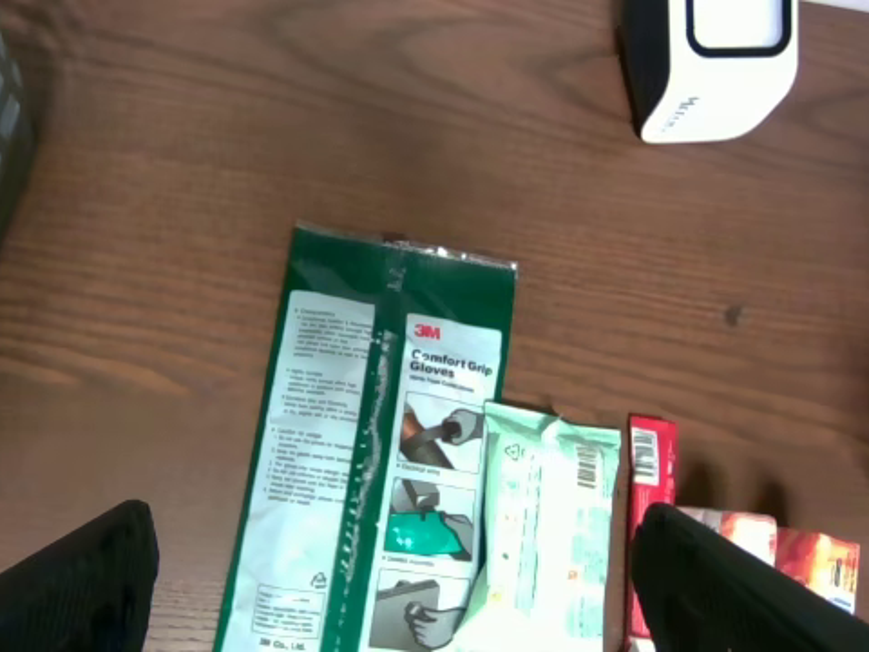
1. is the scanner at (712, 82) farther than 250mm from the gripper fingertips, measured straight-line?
Yes.
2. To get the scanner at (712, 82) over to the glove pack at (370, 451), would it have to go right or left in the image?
Left.
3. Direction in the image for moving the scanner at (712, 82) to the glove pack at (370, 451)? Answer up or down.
Down.
